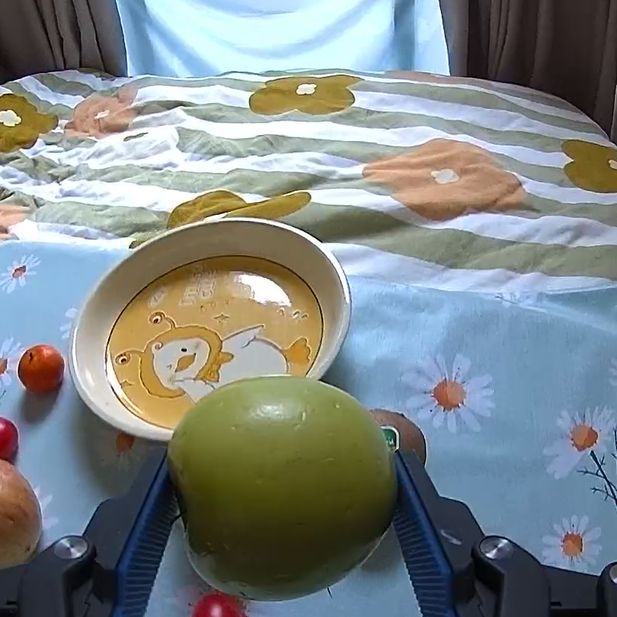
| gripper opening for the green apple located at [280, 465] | 0.049 metres. |
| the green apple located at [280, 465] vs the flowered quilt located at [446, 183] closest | The green apple. |
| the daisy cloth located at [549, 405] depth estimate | 0.266 metres. |
